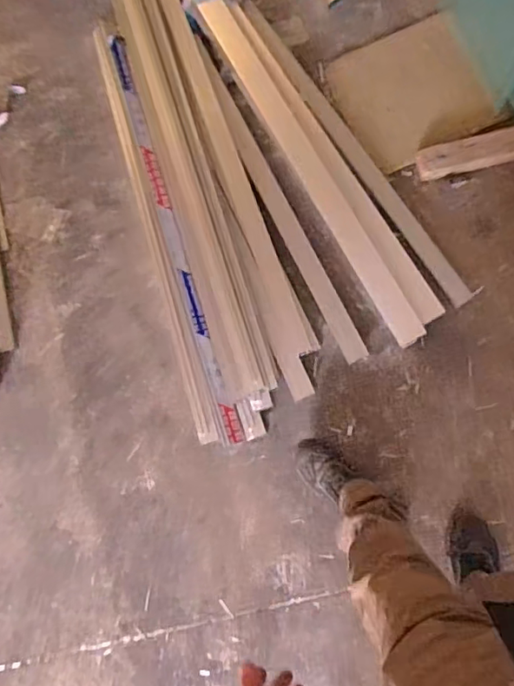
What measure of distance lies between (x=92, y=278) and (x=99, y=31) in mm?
640

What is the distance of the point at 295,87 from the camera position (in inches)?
52.72

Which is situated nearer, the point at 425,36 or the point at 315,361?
the point at 315,361

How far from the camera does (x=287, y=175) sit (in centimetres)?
133.3

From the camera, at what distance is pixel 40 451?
1327 mm

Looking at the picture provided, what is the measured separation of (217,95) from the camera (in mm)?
1388

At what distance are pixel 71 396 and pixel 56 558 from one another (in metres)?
0.381

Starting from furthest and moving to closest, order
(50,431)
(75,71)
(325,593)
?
1. (75,71)
2. (50,431)
3. (325,593)

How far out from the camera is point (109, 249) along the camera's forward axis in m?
1.386

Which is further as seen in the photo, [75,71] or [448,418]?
[75,71]

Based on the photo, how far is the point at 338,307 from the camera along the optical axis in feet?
4.214

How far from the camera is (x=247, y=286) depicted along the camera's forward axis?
1274 mm

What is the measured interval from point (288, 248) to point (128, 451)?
2.043 ft

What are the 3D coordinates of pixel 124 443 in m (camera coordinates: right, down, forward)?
(-0.320, 0.243, 1.322)

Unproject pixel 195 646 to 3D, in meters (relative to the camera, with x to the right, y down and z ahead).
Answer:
(-0.136, 0.673, 1.212)

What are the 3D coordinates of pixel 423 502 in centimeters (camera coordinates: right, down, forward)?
(36.9, 35.3, 121.1)

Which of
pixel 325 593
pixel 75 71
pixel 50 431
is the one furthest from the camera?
pixel 75 71

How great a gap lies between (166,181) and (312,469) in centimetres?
76.1

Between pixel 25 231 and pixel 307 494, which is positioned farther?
pixel 25 231

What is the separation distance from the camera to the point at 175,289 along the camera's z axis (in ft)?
4.306

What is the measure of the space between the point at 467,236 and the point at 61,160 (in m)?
1.043

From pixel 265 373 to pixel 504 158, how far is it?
0.767 meters

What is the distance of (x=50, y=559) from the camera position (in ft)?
4.220
